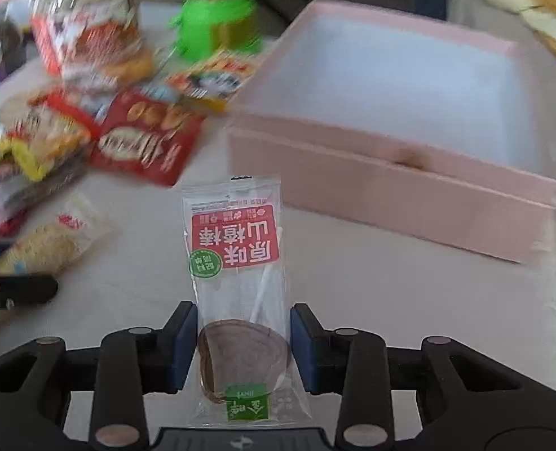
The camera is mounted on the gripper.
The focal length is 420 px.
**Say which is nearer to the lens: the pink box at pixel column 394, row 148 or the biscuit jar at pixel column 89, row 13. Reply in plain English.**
Closer: the pink box

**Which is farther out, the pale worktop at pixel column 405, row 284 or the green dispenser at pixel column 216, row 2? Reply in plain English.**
It's the green dispenser.

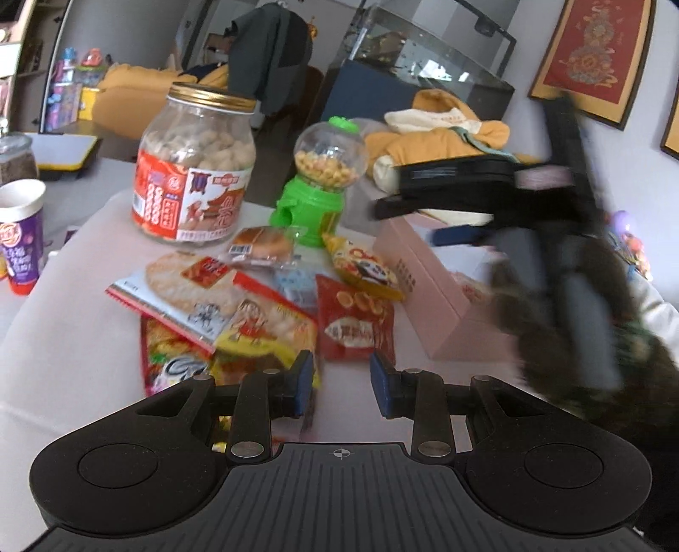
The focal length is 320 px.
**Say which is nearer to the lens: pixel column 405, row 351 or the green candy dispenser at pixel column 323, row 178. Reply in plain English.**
Closer: pixel column 405, row 351

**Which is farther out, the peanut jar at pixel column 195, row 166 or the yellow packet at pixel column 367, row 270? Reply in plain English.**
It's the yellow packet.

